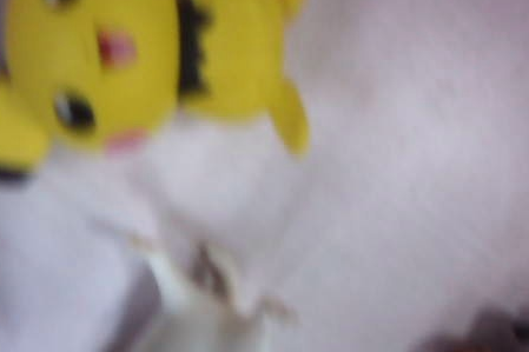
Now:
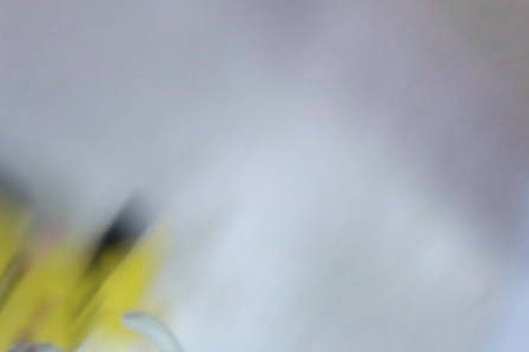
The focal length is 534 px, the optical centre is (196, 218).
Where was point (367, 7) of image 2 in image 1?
out of view
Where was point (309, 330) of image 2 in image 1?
[466, 156]
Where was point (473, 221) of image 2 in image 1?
out of view
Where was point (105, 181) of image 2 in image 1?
out of view
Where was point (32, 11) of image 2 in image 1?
out of view
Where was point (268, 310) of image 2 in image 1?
[417, 122]
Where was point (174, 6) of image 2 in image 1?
out of view
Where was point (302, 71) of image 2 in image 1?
out of view
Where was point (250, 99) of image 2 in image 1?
out of view
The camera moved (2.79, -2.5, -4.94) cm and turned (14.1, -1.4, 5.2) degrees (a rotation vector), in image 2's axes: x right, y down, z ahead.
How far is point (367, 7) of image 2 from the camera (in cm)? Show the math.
In image 1: out of view, so can't triangulate
Depth ≈ 16.3 cm
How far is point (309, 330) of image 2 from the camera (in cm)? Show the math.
In image 1: (466, 156)
Lens distortion: small
Without the rotation = (466, 156) rotated by (-14.1, 1.4, -5.2) degrees = (481, 263)
Disparity in x = 481 - 309 = 172 px
Pixels from centre = 481 - 196 = 285 px
Depth = (focal length * move right - pixels from centre * move ahead) / disparity = (534 * 2.79 - 285 * (-4.94)) / 172 = (1489.86 - (-1407.9)) / 172 = 2897.76 / 172 = 16.8 cm
